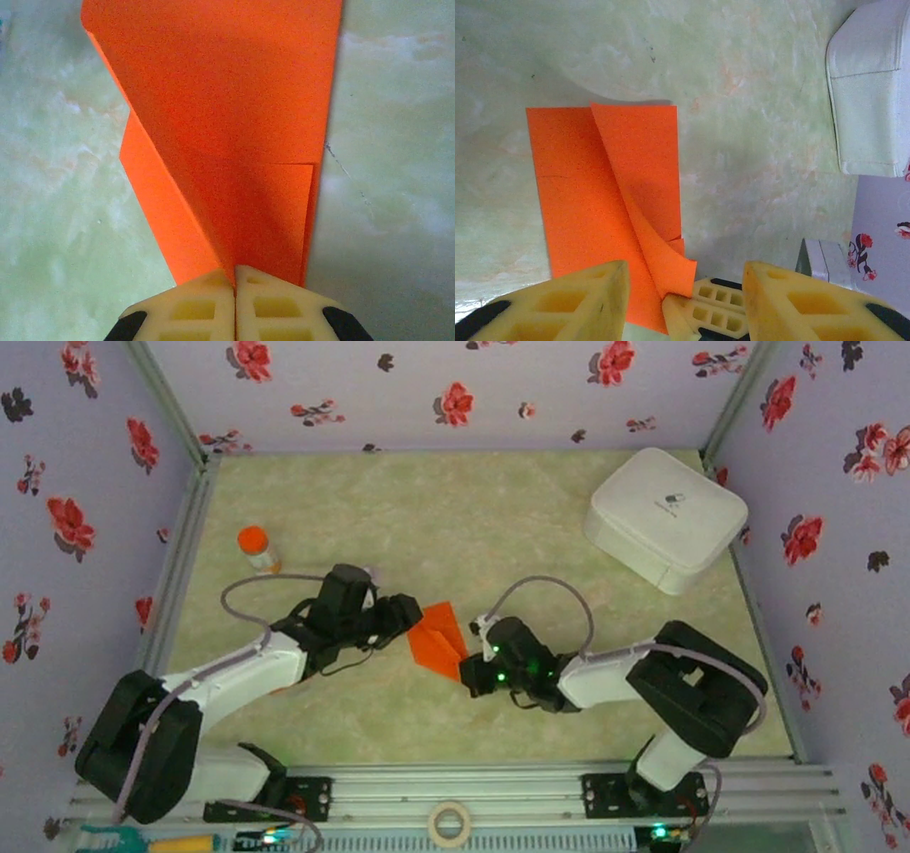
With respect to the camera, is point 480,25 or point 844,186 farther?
point 844,186

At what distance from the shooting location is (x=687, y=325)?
0.602 ft

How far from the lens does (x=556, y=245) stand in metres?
0.151

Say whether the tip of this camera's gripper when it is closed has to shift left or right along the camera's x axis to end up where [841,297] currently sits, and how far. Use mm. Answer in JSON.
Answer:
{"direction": "right", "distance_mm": 37}

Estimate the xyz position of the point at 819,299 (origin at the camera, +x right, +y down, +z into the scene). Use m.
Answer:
(0.035, 0.033, 0.070)

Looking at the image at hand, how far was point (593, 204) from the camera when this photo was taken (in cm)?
16.5

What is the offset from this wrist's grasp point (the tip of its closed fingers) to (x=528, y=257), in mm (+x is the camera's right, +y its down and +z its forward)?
(-80, 15, 47)

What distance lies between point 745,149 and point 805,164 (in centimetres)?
16.1

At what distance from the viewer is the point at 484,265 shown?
0.420 feet

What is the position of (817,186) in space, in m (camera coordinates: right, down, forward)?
(0.211, 0.024, 0.436)

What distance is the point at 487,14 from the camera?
0.121 metres

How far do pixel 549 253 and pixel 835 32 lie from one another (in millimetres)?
496

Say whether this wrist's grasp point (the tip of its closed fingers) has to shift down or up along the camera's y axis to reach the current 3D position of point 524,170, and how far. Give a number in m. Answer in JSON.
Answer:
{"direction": "up", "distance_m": 0.029}

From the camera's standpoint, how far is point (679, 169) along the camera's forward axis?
214 mm

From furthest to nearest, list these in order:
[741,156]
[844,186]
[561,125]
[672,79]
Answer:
[844,186]
[741,156]
[672,79]
[561,125]

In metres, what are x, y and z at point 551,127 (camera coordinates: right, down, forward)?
(-0.068, -0.022, 0.144)

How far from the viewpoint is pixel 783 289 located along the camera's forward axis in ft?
0.230

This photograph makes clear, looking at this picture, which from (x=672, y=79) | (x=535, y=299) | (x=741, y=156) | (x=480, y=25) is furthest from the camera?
(x=741, y=156)

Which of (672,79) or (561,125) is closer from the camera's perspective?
(561,125)

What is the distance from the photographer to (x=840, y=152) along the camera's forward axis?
0.485 meters

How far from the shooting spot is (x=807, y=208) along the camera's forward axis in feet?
1.353

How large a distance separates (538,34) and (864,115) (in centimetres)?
45.1

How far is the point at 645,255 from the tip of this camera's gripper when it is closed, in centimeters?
10.5

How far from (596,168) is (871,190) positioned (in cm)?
67.8

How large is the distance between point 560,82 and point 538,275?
10.3 cm

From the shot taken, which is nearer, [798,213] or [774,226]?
[774,226]

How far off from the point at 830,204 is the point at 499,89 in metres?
0.512
